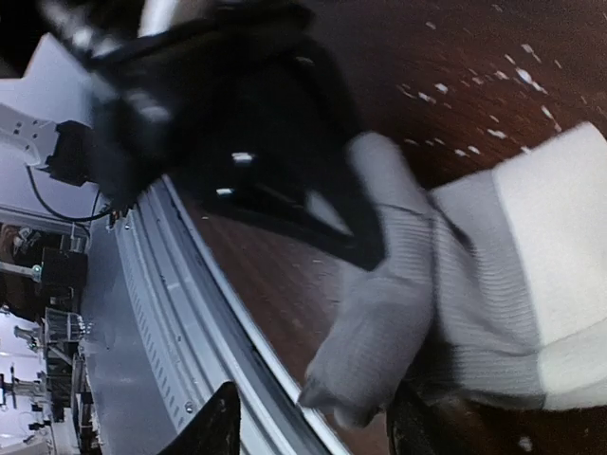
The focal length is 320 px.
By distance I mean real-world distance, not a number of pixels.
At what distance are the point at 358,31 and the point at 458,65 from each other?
7.3cm

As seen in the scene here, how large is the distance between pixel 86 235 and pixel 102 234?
0.621 feet

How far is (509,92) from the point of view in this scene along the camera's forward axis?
0.106m

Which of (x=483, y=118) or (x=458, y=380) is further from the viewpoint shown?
(x=483, y=118)

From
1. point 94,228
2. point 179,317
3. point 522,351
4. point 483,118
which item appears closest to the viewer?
point 522,351

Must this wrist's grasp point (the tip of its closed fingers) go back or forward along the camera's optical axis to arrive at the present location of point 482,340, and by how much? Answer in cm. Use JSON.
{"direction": "back", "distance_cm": 1.7}

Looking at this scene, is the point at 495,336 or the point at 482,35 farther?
the point at 482,35

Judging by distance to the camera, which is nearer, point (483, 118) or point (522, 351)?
point (522, 351)

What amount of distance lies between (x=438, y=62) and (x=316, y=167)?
0.304ft

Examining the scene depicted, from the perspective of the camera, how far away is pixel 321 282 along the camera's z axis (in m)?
0.158

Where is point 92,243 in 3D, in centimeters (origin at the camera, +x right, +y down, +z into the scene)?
(-48.3, 4.1, 61.3)

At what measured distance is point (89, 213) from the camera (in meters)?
0.432

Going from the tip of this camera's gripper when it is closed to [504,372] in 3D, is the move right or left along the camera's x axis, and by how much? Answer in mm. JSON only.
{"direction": "right", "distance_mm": 49}

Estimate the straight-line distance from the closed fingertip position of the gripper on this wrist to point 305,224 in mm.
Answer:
61

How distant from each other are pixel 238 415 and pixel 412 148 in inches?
4.91

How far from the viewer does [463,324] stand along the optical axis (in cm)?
8.1

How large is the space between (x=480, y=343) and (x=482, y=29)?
133 millimetres

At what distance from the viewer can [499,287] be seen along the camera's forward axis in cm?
7.7

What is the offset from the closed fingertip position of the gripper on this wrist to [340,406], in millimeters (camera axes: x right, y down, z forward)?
(7, -5, -13)

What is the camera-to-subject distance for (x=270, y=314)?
0.586 feet

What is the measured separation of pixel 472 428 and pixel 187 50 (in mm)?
157

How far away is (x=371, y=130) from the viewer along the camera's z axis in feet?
0.497

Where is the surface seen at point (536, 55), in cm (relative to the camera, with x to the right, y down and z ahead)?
(9.5, -7.0, 9.7)

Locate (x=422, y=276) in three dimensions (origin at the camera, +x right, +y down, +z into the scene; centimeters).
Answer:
(3.5, 1.5, 9.2)

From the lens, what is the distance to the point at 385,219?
10.3 centimetres

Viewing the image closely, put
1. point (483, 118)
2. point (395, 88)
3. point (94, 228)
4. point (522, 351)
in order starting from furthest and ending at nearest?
point (94, 228) → point (395, 88) → point (483, 118) → point (522, 351)

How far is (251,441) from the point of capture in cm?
17.2
